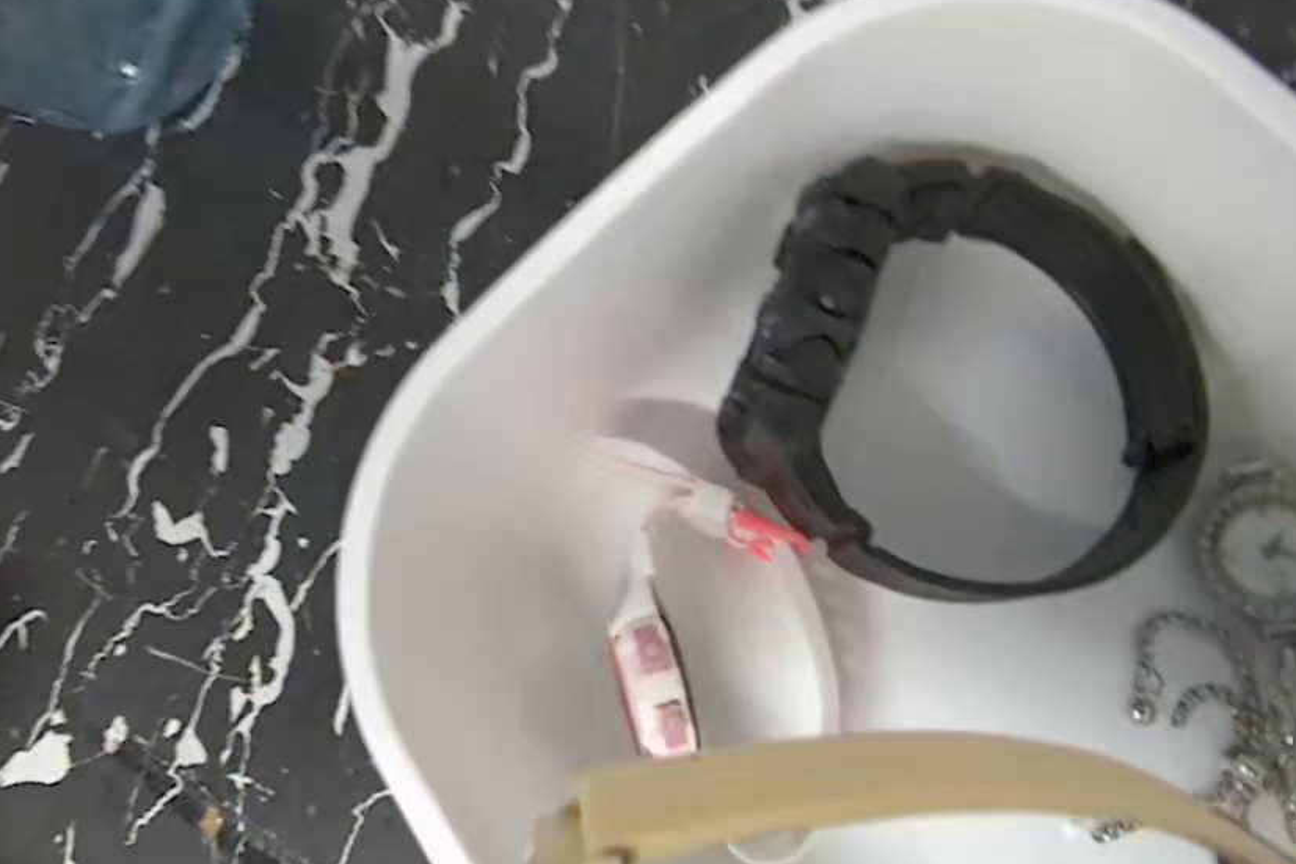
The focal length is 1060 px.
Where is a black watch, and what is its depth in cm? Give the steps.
Position in the image: (882, 204)
Endpoints: (759, 310), (1199, 468)
Size in pixels = sqrt((1199 - 759)**2 + (468 - 310)**2) = 468 px
Actual size ~ 8.6 cm
Distance = focal length * actual size / size in pixels = 1060 * 8.6 / 468 = 19.5 cm
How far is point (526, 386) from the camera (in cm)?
19.1
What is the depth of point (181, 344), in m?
0.273
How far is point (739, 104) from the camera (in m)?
0.178
